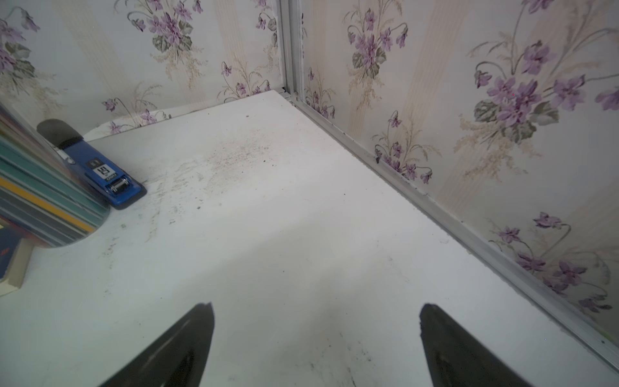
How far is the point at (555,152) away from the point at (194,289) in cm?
36.1 centimeters.

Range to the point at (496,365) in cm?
6.1 centimeters.

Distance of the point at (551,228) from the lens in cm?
22.7 centimeters.

